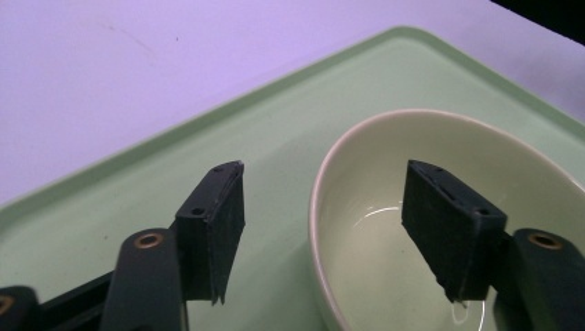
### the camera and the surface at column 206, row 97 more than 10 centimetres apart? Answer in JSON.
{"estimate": true}

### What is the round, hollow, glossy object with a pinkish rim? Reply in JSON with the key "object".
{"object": "bowl"}

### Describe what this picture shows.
Two black gripper fingers are at the rim of a pale bowl, one inside it and one outside, with a light green tray beneath on a pale surface.

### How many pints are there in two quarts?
Four pints.

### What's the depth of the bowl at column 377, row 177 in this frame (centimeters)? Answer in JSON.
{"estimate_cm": 16.3}

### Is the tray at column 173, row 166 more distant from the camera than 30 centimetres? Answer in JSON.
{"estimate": false}

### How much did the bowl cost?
I can't tell the bowl's price from a photo.

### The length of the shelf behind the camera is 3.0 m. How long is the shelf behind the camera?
The shelf behind the camera is 3.0 m long.

